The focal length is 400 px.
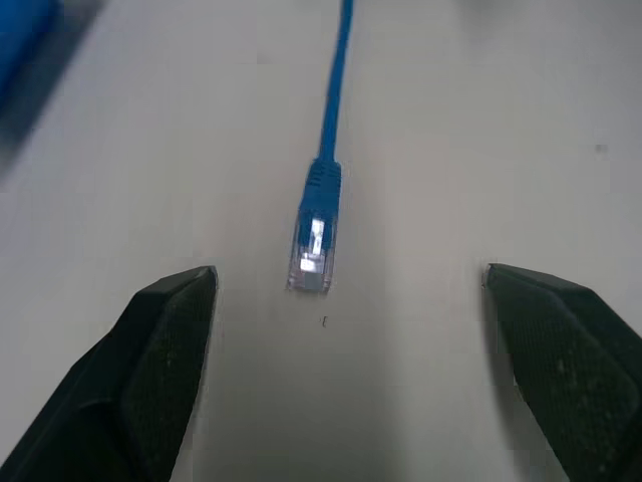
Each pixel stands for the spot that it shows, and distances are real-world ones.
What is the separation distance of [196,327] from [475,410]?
0.214ft

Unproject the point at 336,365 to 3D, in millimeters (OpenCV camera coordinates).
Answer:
(4, 29, 94)

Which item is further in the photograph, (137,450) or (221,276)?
(221,276)

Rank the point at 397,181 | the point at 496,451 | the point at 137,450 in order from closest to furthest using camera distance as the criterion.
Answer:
the point at 137,450, the point at 496,451, the point at 397,181

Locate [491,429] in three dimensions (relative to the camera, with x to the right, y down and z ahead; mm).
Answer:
(38, 42, 88)

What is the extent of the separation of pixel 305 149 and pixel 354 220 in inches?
1.06

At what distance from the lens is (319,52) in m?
0.13

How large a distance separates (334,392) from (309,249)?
3.5 centimetres

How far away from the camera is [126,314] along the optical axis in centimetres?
7.0

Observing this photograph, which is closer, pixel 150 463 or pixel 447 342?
pixel 150 463

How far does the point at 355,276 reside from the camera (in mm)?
103

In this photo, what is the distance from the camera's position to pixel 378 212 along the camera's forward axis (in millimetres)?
110

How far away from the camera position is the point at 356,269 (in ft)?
0.34

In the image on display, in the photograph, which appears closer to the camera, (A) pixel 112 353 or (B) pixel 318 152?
(A) pixel 112 353

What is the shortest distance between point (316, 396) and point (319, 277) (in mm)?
28

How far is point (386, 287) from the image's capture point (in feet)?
0.33

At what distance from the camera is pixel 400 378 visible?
0.304 ft

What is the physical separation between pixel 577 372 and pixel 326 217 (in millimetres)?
64

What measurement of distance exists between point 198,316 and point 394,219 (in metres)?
0.06

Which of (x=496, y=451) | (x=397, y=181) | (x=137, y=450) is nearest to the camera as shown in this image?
(x=137, y=450)

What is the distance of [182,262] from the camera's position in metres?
0.10

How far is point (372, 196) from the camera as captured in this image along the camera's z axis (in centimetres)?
11.2

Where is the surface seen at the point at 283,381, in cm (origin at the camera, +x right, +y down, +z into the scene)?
(-0.9, 3.2, 9.2)
